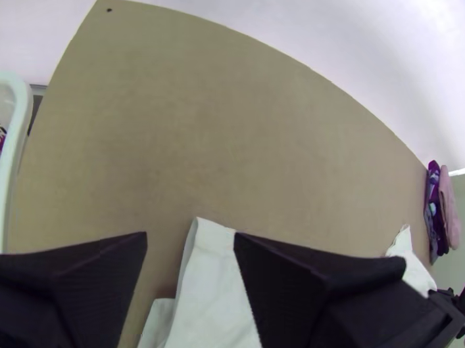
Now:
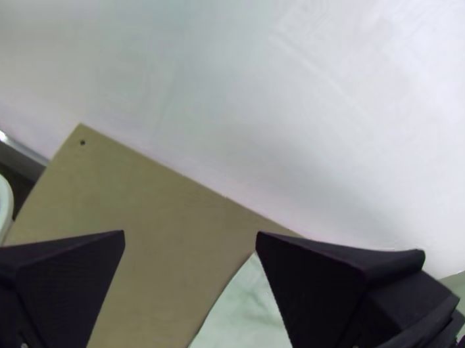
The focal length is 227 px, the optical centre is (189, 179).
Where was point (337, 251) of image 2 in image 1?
on the gripper
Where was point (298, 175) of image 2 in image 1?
[338, 26]
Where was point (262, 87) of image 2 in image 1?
out of view
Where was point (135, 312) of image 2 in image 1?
[220, 175]
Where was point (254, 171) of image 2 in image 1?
[296, 23]
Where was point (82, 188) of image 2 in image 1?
[122, 48]
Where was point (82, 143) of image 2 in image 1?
[108, 10]
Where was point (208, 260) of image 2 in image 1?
[278, 107]
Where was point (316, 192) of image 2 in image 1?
[354, 46]
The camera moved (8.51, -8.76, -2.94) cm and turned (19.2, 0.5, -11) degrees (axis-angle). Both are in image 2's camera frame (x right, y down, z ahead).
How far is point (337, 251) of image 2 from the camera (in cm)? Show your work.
Match in image 1: it moves with the camera, so can't triangulate
Estimated depth ~ 5.9 cm
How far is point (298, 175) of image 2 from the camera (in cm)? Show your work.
Match in image 1: (338, 26)
Lens distortion: too large to triangulate
Estimated depth ~ 30.2 cm
